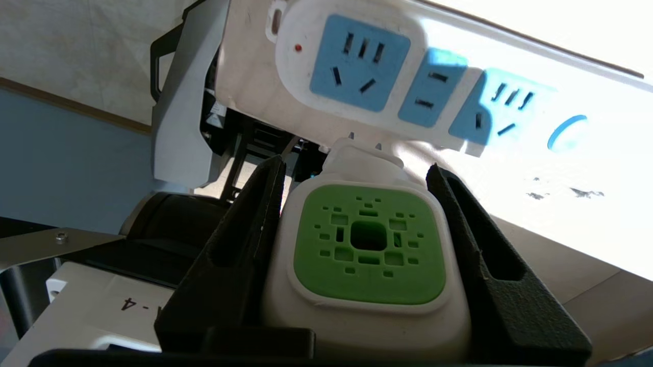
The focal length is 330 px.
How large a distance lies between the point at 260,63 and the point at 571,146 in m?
0.153

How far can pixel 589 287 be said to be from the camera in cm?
147.1

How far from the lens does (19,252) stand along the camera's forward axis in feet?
0.947

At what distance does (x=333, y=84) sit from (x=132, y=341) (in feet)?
0.867

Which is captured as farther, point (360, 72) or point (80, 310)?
point (80, 310)

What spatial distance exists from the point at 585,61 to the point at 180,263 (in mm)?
352

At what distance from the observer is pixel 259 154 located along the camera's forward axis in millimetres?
844

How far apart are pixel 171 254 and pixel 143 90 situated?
36.33 inches

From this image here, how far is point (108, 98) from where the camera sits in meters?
1.105

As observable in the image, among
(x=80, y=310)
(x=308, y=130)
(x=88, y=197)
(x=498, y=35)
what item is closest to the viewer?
(x=498, y=35)

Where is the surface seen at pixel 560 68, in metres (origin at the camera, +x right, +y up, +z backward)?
(0.093, 0.047, -0.133)

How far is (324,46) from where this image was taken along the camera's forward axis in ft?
0.460

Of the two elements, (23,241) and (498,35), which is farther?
(23,241)

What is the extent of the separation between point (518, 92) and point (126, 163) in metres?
1.197

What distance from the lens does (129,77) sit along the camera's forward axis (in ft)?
3.443

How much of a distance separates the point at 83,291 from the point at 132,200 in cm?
83.0

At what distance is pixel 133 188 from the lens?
1.036 m

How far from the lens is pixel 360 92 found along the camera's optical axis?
15.0 centimetres

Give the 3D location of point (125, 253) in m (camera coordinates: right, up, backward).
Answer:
(-0.198, -0.067, -0.324)

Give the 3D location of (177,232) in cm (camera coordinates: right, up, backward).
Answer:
(-17.3, -5.6, -38.1)

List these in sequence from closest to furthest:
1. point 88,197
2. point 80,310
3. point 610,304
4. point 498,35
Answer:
1. point 498,35
2. point 80,310
3. point 88,197
4. point 610,304

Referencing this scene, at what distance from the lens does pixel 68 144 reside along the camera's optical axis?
3.491 ft

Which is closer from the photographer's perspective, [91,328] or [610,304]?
[91,328]
